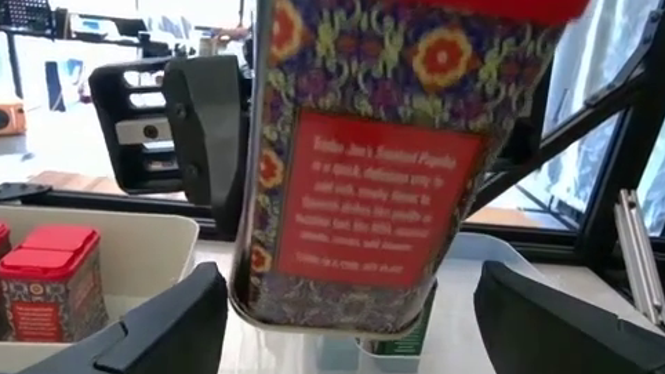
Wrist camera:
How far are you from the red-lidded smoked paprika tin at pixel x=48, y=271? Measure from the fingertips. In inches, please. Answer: roughly 10.4 inches
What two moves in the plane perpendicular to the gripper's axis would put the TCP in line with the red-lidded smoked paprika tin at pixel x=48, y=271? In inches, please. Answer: left: 7.3 inches and down: 3.3 inches
